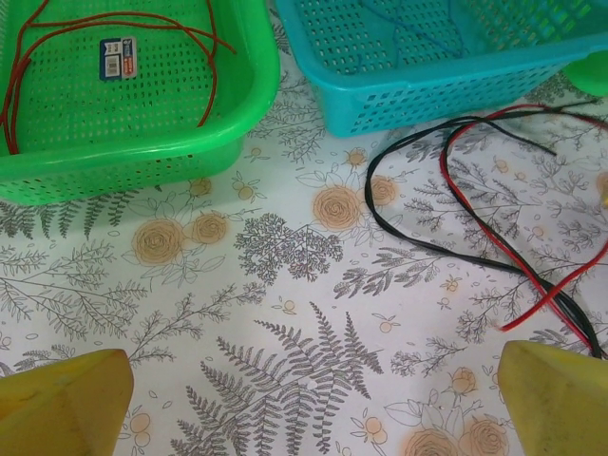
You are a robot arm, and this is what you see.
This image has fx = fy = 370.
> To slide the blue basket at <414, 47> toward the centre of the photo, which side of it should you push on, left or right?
right
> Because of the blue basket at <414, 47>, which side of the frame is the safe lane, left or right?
left
